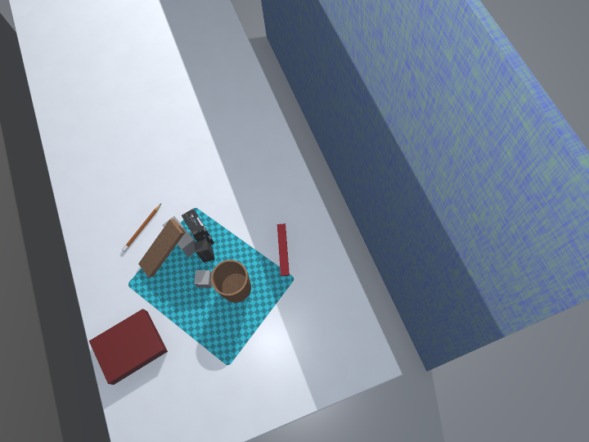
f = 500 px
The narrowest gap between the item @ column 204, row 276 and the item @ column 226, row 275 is 2.0 cm.
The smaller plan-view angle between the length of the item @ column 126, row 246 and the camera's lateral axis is 57 deg.
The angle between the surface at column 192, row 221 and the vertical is 90 deg.
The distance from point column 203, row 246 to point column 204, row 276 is 7.1 cm.
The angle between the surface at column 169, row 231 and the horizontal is 34 deg.
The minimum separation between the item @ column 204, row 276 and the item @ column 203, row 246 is 2.8 cm.
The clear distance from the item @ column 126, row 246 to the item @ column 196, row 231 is 10.4 cm.
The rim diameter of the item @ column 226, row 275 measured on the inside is 7.1 cm.
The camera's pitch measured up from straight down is 22 deg.
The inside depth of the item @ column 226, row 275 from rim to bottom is 8.4 cm.
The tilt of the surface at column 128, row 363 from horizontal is 0 deg.
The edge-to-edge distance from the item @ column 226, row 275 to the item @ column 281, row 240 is 7.0 cm.
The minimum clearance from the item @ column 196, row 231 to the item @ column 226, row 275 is 8.3 cm.
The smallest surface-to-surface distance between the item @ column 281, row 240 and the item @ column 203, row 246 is 15.3 cm.
